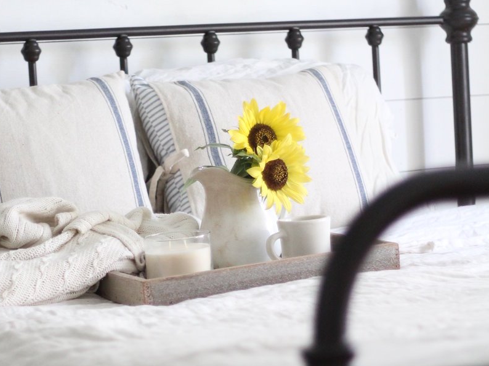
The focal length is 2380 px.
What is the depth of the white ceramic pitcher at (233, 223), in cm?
400.7
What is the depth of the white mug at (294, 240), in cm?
401.4
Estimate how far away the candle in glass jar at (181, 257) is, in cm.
389.9
